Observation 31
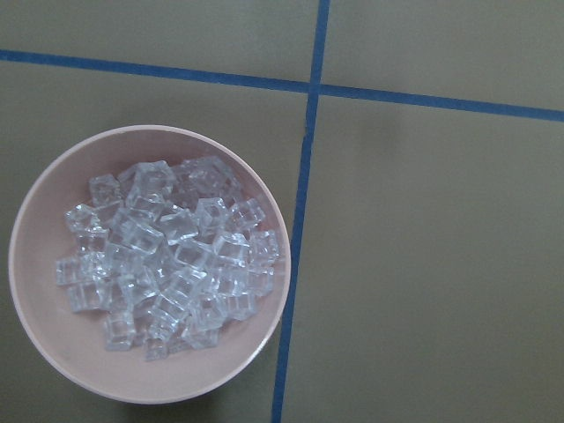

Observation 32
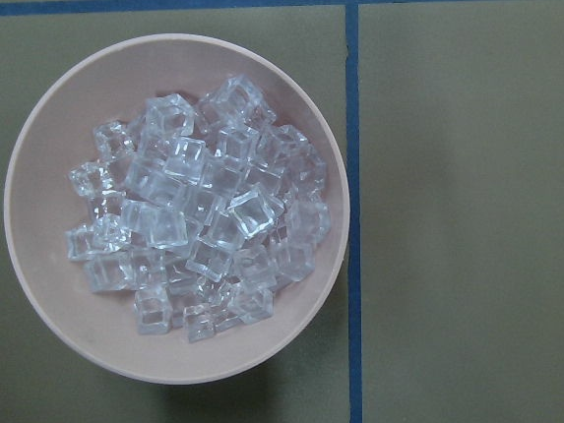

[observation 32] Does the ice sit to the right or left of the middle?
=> Left.
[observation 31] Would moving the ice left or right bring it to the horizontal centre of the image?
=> Right.
